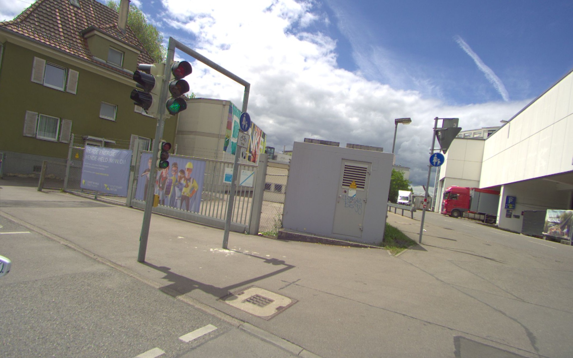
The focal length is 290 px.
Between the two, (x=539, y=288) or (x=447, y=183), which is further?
(x=447, y=183)

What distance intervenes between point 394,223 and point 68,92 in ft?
61.9

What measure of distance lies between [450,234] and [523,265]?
4.55 metres

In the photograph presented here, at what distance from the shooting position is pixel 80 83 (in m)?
17.1

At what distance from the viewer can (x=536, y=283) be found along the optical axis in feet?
19.7

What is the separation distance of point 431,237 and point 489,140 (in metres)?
38.0

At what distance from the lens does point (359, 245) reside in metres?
8.05

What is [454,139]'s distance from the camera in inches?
328

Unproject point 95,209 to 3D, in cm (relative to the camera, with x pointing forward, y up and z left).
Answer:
(936, -70, 612)

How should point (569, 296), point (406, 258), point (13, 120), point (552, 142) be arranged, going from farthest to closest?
1. point (552, 142)
2. point (13, 120)
3. point (406, 258)
4. point (569, 296)

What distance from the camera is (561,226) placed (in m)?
18.6

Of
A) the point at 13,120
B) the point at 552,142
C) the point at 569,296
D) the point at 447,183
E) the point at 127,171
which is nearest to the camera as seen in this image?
the point at 569,296

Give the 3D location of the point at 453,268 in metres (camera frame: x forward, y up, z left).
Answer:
(6.53, -1.75, -3.68)

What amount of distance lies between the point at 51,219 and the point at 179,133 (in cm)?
3231

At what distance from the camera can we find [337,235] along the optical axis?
8792 mm

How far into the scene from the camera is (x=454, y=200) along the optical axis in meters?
37.0

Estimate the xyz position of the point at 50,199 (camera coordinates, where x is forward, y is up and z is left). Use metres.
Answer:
(10.26, -0.41, 8.27)

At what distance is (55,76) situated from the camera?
1958 centimetres

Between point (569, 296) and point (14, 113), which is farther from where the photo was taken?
point (14, 113)

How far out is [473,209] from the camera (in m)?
36.2

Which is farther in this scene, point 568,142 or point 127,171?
point 568,142

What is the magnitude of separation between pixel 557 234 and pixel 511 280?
18161mm

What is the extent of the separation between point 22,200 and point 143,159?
3.73 m
